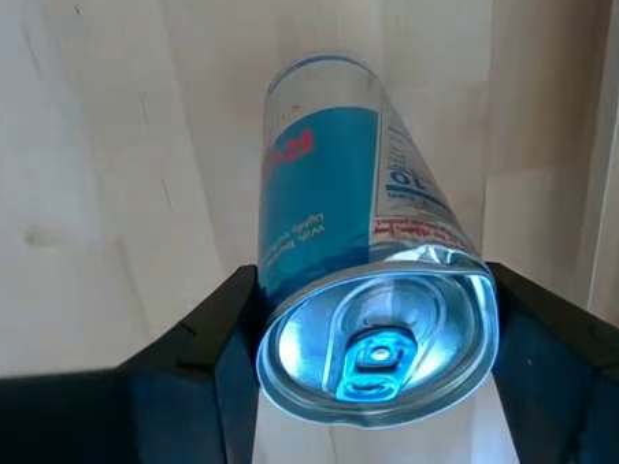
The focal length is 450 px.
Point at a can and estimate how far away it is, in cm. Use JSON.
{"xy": [377, 348], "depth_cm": 8.9}
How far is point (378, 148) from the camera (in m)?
0.11
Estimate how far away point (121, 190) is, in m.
0.21
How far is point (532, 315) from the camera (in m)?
0.08
